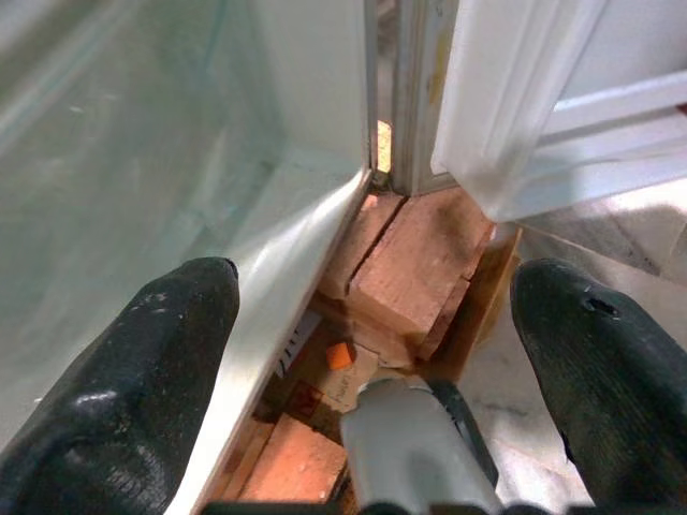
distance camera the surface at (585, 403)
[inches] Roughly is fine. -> 3
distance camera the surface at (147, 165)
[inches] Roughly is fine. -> 11
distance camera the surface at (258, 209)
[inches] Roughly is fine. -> 16
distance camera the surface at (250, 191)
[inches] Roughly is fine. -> 16
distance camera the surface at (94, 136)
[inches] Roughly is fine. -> 9
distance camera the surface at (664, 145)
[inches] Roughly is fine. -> 12
